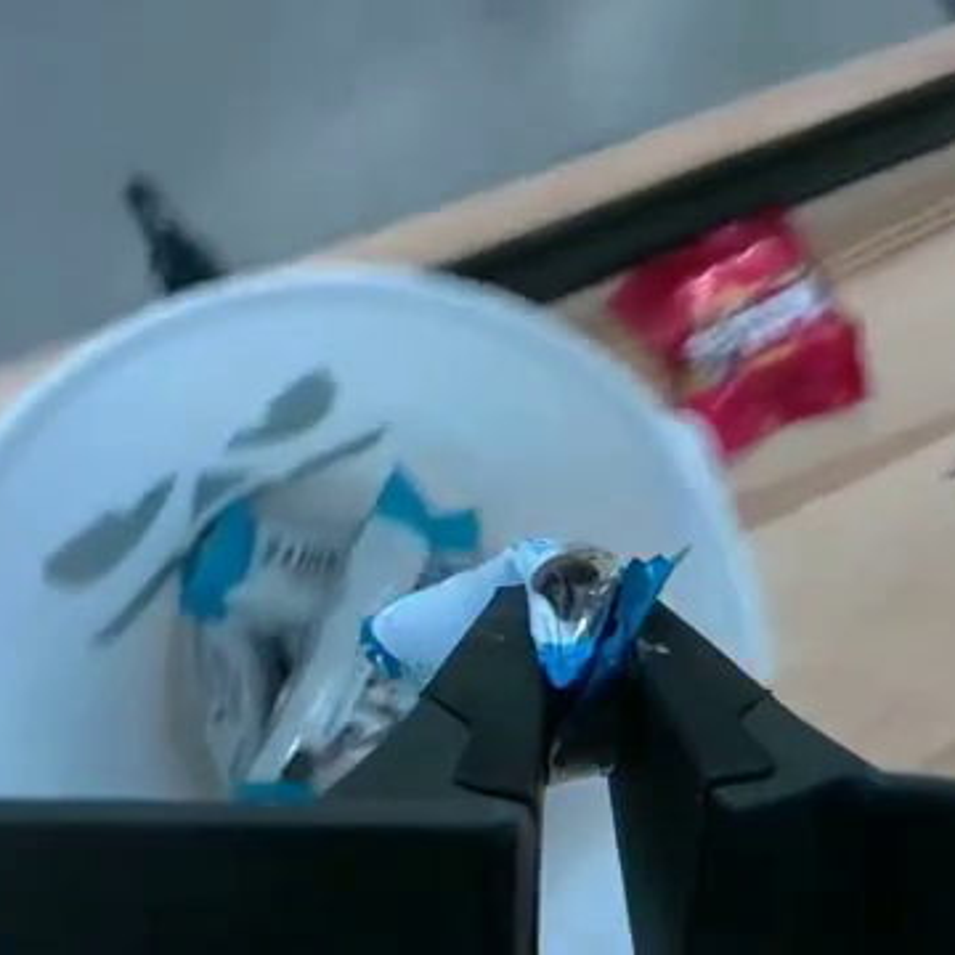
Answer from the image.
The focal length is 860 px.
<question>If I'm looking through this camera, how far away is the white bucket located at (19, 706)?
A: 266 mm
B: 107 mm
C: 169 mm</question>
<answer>C</answer>
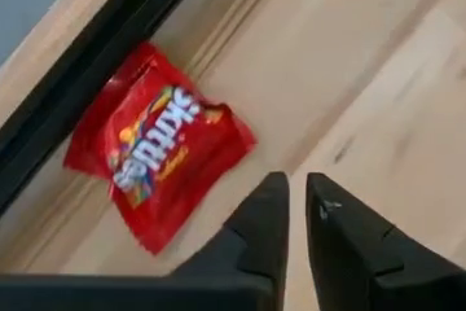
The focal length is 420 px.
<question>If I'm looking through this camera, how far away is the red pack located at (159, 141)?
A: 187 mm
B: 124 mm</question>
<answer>A</answer>
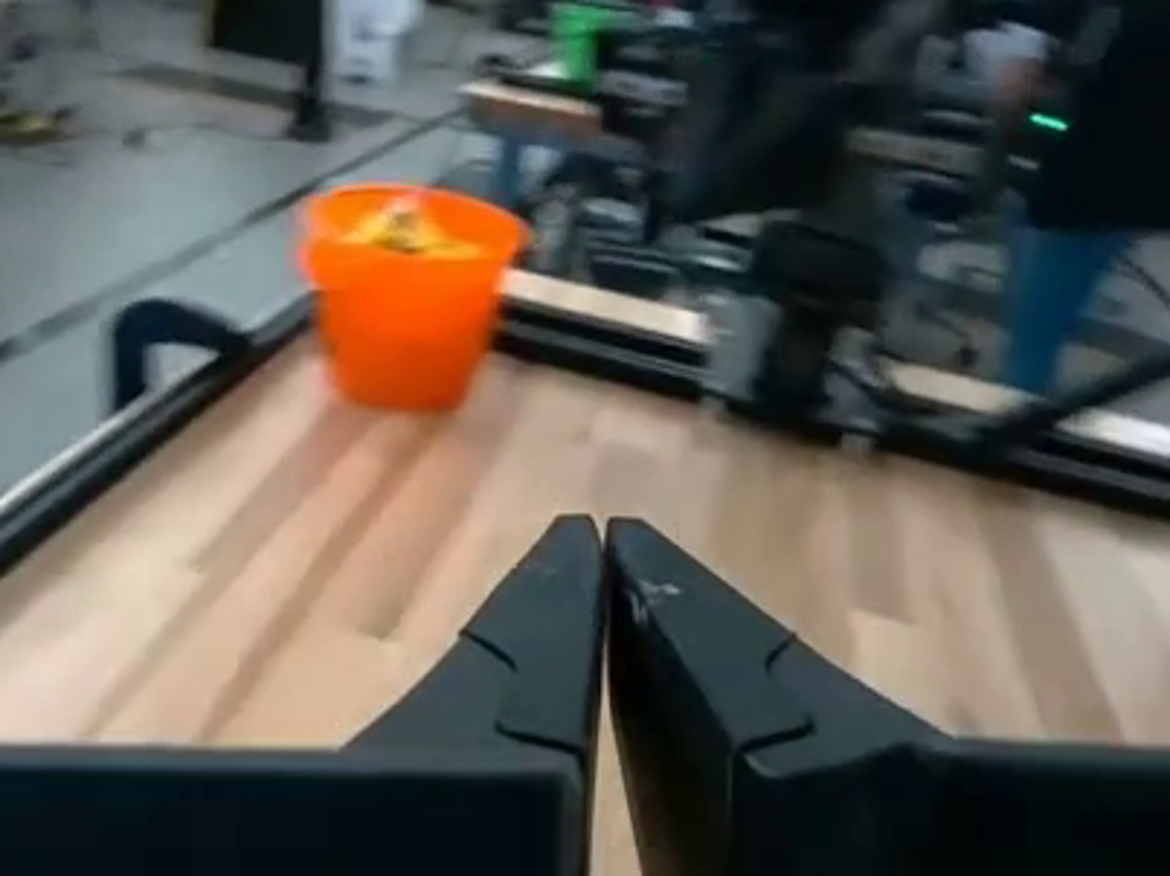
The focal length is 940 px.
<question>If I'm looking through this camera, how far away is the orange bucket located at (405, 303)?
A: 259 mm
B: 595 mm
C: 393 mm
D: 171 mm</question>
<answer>B</answer>
